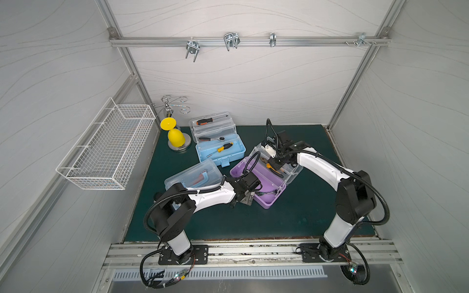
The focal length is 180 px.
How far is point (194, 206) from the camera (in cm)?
45.6
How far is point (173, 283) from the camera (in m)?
0.668
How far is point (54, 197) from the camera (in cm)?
51.3
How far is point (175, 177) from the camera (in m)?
0.853
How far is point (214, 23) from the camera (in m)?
0.780
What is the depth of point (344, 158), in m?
1.141
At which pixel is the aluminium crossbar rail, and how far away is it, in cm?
(247, 40), 79.9 cm
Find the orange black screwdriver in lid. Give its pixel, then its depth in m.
(200, 122), 1.059 m
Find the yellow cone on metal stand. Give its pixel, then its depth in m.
(177, 140), 0.968 m
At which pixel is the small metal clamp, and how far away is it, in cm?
(272, 40), 80.5 cm
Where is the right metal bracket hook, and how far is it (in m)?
(361, 38), 0.785 m
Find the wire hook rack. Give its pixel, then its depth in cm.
(168, 105), 92.0 cm
